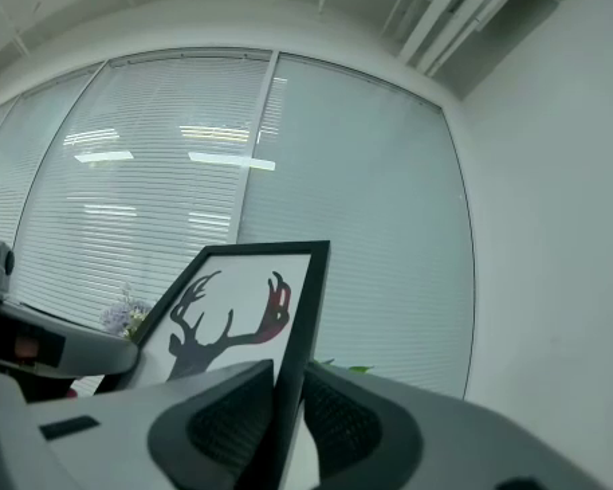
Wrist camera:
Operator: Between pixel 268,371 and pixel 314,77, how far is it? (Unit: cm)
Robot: Approximately 123.4 cm.
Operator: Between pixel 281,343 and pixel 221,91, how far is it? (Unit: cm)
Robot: Approximately 104.2 cm.
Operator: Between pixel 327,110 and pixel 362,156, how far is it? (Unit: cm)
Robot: Approximately 27.5 cm.
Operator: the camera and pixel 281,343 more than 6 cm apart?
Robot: yes
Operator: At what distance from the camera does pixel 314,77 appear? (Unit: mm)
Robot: Roughly 900 mm.
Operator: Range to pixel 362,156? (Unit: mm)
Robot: The depth is 817 mm.
